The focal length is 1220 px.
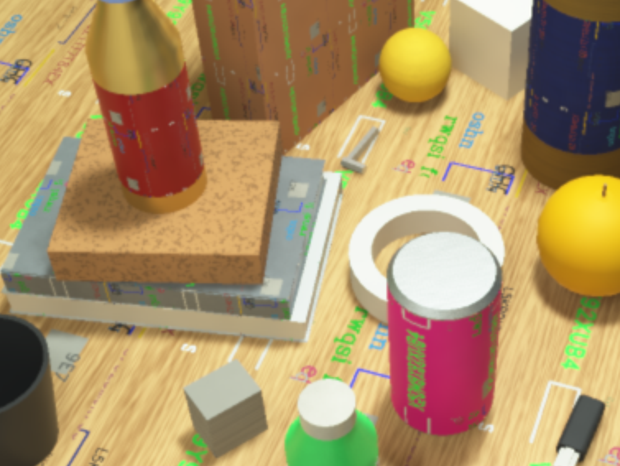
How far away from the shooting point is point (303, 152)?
93.8 cm

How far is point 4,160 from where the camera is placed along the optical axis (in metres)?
0.954

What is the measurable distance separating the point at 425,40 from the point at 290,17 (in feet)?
0.399

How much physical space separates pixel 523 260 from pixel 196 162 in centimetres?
23.7

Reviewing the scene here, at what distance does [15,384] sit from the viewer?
780mm

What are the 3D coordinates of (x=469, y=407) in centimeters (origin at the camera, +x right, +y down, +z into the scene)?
(9.6, 10.5, 73.1)

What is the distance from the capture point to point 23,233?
841mm

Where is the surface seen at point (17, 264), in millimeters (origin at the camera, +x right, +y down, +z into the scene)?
(-191, 21, 822)

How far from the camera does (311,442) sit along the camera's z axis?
63.5 centimetres

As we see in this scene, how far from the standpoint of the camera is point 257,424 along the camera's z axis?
75.6 centimetres

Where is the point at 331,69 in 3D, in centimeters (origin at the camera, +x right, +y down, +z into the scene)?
(1.7, -12.3, 93.7)

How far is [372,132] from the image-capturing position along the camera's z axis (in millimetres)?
938

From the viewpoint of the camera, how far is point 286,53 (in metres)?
0.881

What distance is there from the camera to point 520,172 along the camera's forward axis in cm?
90.8

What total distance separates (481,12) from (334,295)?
0.256m
